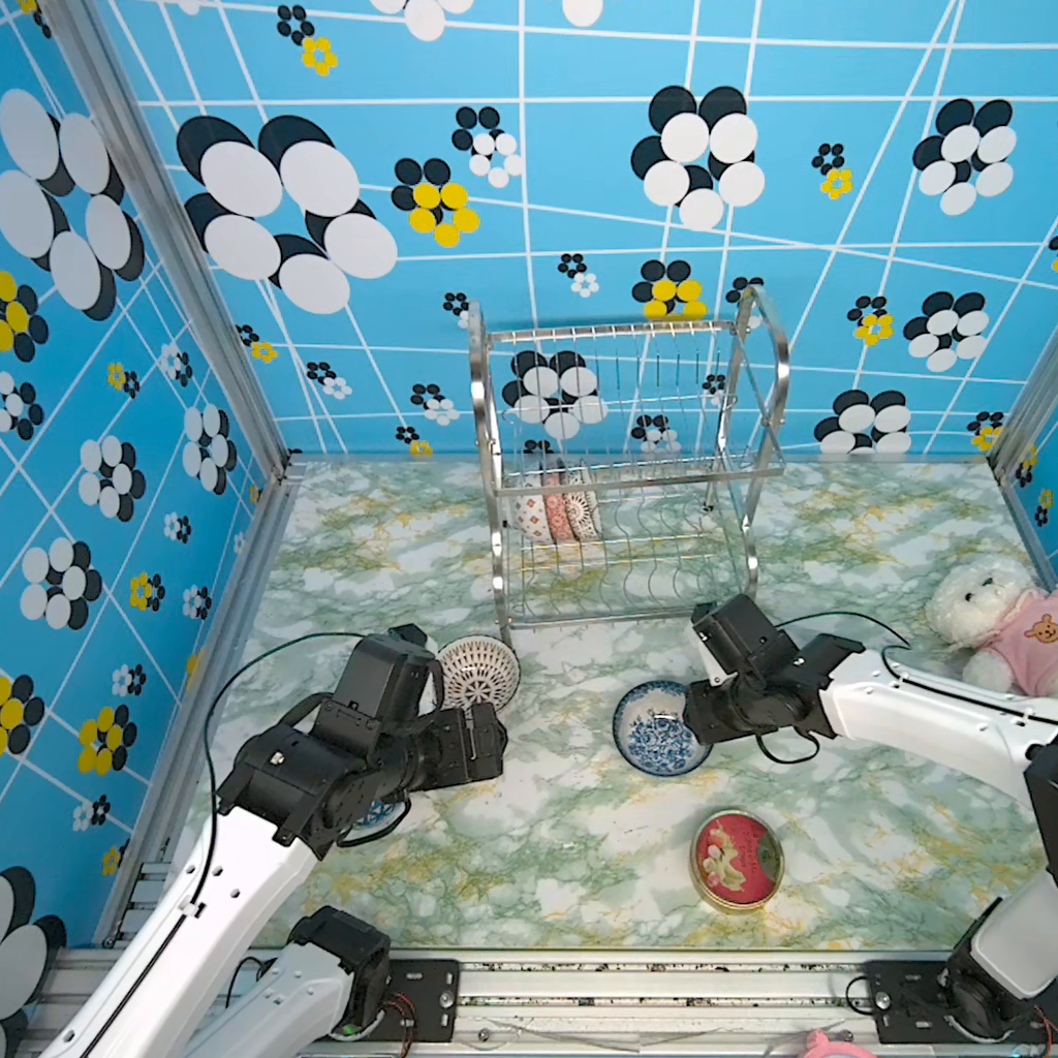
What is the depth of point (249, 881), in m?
0.461
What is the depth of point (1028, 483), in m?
1.208
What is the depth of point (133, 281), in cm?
90.5
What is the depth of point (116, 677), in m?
0.878
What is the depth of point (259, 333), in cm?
108.3
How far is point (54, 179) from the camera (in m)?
0.768
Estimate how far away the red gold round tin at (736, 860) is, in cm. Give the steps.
Endpoints: (701, 896), (772, 825)
True size ≈ 10.6 cm
Apparent size = √((772 - 701)² + (896 - 825)²) = 100 px
Focal length ≈ 760 px
Depth = focal length × true size / apparent size = 760 × 10.6 / 100 = 80.6 cm
